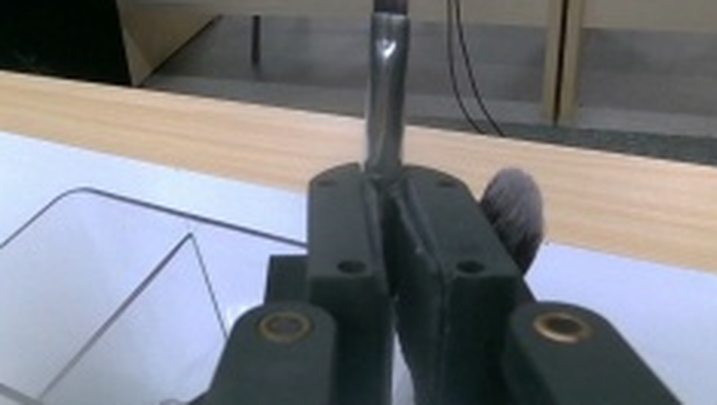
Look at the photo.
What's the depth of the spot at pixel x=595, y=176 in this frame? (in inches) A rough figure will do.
About 14 in.

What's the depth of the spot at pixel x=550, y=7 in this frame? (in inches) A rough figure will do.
About 54 in.

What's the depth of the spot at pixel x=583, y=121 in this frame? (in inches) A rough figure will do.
About 61 in.

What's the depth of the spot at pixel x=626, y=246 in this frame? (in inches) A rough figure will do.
About 13 in.

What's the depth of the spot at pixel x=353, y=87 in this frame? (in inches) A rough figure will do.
About 70 in.

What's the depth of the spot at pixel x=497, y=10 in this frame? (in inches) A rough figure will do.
About 55 in.

